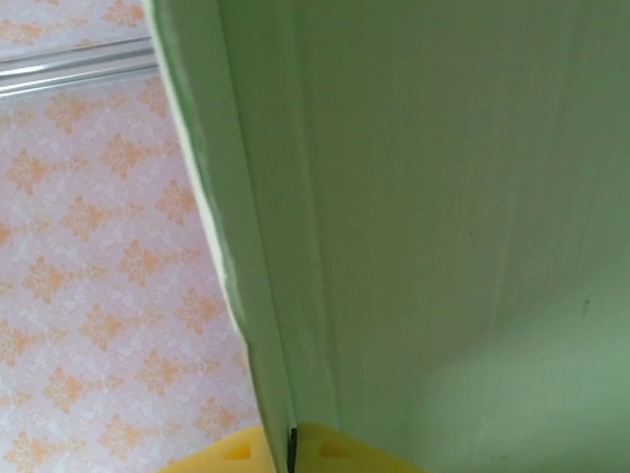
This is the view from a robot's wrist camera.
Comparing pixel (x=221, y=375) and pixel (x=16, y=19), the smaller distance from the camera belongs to pixel (x=16, y=19).
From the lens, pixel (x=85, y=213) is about 0.65 m away.
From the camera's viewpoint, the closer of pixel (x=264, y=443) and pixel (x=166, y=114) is pixel (x=264, y=443).
